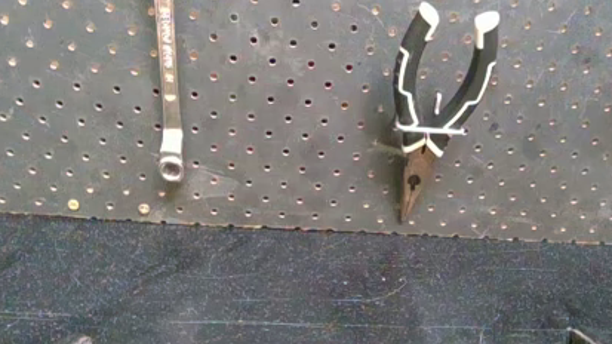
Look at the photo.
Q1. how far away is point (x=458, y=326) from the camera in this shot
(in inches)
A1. about 11.9 in

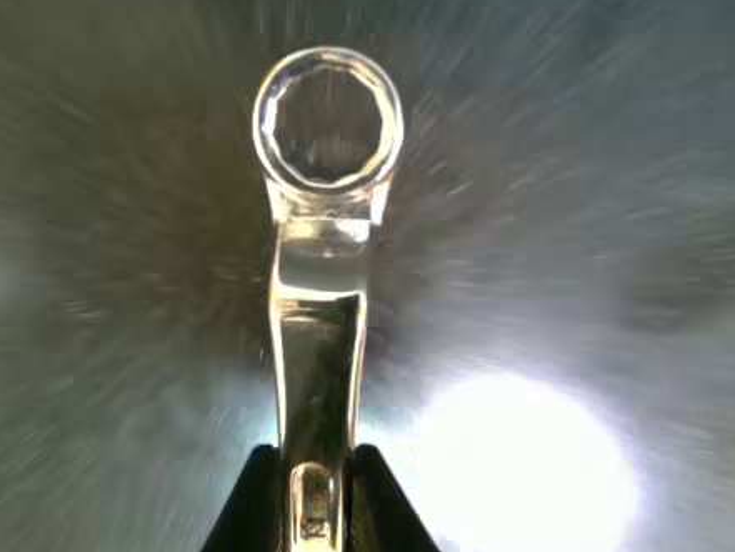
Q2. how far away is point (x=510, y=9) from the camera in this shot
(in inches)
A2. about 6.3 in

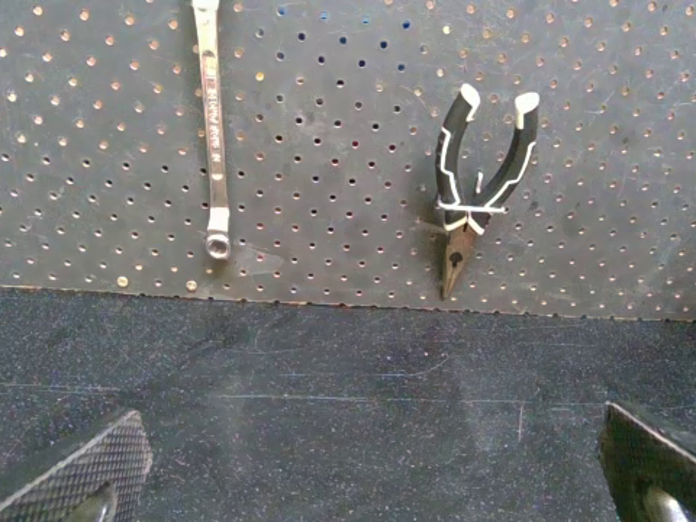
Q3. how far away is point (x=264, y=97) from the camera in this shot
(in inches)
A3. about 12.0 in

